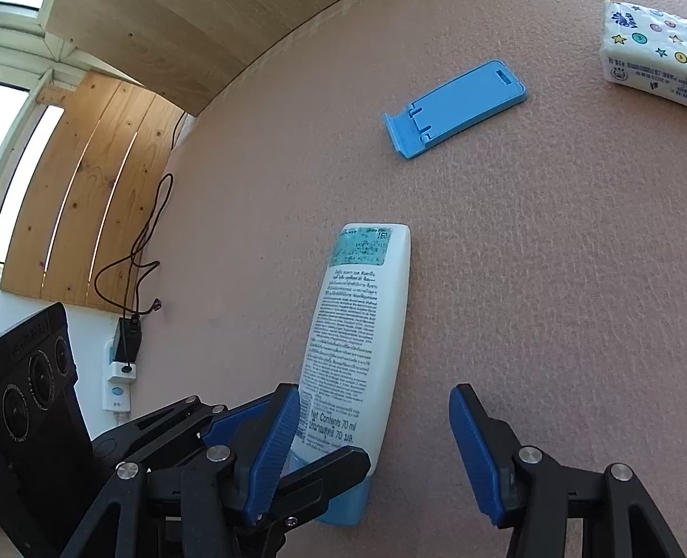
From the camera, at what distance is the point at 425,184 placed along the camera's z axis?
0.153 m

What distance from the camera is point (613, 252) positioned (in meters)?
0.090

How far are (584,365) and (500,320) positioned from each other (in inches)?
1.51

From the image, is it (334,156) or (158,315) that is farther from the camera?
(158,315)

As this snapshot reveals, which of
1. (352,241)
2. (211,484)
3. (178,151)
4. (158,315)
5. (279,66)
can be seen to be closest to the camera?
(211,484)

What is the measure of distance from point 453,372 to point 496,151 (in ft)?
0.334

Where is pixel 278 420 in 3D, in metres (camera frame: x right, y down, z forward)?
(-0.020, 0.042, 0.091)

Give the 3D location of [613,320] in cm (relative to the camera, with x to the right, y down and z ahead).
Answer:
(9.5, 1.3, 8.5)

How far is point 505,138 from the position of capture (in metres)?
0.128

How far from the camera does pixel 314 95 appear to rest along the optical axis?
24.5 cm

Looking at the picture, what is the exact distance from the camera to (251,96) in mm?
343

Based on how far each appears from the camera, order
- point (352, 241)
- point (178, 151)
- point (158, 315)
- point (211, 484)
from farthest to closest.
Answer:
point (178, 151) → point (158, 315) → point (352, 241) → point (211, 484)

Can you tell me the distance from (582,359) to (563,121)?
0.343 feet

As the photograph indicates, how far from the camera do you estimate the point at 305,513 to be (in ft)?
0.312

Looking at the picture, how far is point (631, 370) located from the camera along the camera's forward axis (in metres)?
0.077

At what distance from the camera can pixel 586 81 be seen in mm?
103

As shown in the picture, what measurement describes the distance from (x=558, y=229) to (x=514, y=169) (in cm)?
3.5

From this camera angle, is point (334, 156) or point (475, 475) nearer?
point (475, 475)

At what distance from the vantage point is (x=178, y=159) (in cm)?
49.3

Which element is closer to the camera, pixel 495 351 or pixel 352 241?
pixel 495 351

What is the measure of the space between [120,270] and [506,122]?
1.893 ft

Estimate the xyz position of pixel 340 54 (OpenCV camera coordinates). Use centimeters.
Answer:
(-0.7, -20.1, 24.1)
